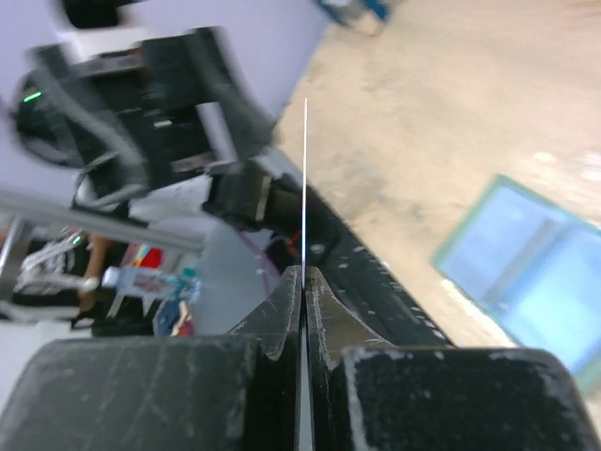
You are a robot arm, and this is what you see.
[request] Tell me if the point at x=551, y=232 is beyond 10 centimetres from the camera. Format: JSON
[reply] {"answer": true}
